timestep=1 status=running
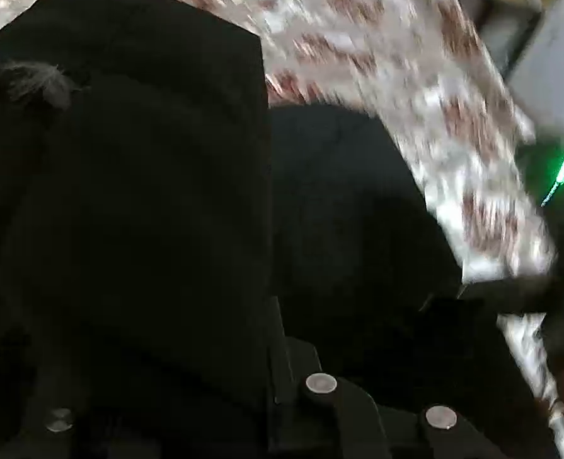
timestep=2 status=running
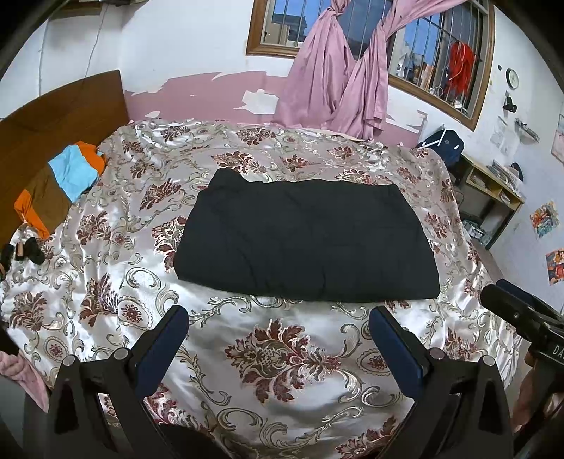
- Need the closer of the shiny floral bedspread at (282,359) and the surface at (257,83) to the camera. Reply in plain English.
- The shiny floral bedspread at (282,359), it seems.
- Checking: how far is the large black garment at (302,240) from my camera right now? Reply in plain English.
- Estimated at 14.6 inches.
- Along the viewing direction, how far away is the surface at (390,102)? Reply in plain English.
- Somewhere near 40.9 inches.
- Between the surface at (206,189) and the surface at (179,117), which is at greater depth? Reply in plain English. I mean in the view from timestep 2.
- Farther: the surface at (179,117)
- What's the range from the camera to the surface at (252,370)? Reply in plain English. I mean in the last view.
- About 12.4 inches.
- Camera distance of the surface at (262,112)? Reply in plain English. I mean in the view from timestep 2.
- Approximately 46.3 inches.
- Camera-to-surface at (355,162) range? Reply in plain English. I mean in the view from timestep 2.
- 34.0 inches, roughly.
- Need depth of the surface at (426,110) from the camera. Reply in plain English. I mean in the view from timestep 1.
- Its depth is about 25.5 inches.
